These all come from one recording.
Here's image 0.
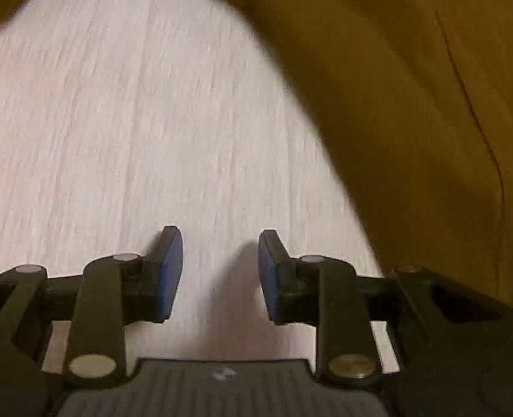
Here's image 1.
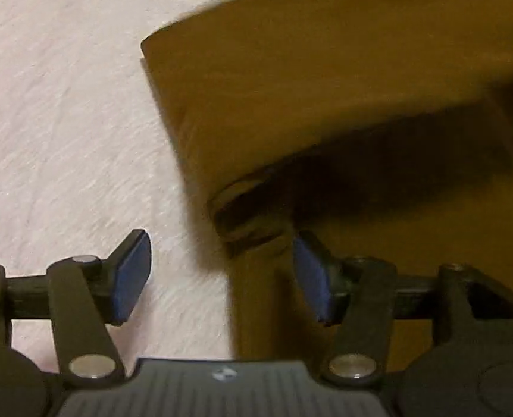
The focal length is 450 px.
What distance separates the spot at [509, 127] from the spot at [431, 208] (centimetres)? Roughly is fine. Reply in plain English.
That's roughly 9 cm.
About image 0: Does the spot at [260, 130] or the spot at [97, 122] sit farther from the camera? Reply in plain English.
It would be the spot at [260, 130].
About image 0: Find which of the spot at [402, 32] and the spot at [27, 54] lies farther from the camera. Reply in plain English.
the spot at [402, 32]
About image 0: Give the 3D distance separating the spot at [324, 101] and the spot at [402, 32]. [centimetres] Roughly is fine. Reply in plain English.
Roughly 8 cm in a straight line.
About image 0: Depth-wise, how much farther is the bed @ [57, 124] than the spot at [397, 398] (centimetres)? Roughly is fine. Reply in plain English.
Looks like 11 cm.
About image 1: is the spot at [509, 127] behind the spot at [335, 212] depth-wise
Yes.
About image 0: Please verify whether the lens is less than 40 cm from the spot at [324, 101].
Yes.
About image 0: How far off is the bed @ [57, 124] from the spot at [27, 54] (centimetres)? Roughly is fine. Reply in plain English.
Estimated: 4 cm.
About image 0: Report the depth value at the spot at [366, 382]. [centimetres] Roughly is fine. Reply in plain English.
It's roughly 6 cm from the lens.
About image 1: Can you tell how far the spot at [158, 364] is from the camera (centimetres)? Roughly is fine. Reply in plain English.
The camera is 7 cm from the spot at [158, 364].
